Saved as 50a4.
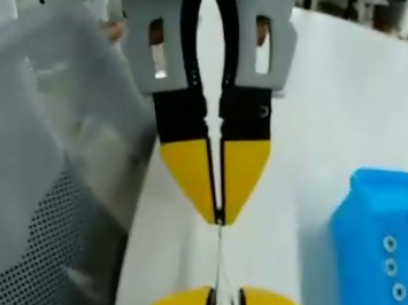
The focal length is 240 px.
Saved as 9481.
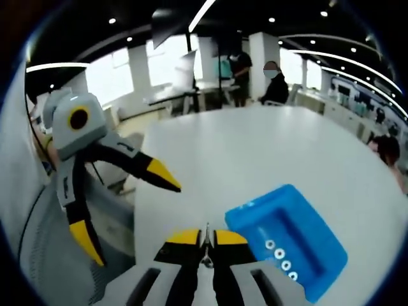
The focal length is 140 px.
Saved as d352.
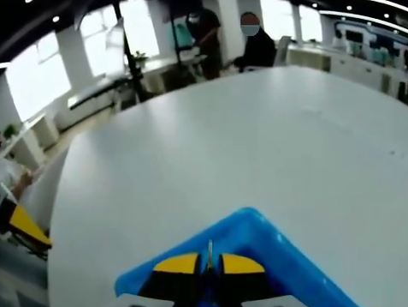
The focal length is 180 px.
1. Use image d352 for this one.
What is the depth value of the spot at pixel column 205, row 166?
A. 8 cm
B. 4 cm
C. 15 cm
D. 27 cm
D
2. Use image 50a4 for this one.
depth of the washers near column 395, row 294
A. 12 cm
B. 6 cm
A
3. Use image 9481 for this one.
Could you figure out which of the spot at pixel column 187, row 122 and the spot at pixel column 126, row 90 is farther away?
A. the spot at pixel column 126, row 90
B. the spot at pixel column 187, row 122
A
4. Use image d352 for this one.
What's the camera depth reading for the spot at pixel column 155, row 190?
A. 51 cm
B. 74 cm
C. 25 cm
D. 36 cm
C
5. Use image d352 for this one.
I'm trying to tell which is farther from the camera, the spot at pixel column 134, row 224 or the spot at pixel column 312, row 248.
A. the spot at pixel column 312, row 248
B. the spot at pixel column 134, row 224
B
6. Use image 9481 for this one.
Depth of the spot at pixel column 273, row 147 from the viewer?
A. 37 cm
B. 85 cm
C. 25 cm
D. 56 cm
A
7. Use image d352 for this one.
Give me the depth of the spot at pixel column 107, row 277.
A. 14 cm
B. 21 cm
A
